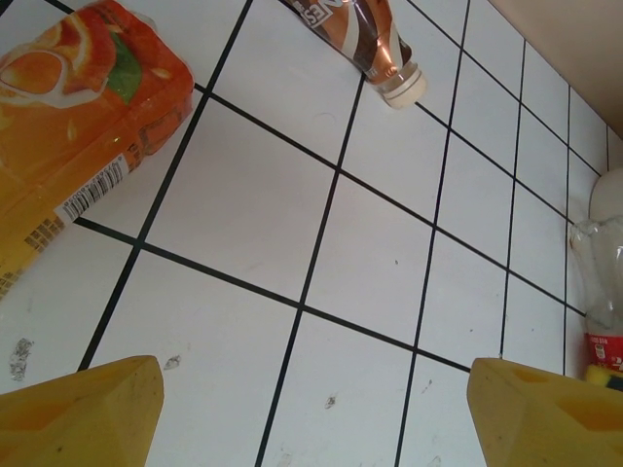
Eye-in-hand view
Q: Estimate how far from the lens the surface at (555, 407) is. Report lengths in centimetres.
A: around 6.7 cm
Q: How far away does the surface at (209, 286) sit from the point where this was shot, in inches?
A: around 8.3 in
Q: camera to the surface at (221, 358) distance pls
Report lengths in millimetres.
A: around 206 mm
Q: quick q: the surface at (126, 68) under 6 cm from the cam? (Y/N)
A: N
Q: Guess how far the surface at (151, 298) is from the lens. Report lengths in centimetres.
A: around 19.4 cm
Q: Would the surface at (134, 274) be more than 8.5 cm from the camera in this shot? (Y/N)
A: Y
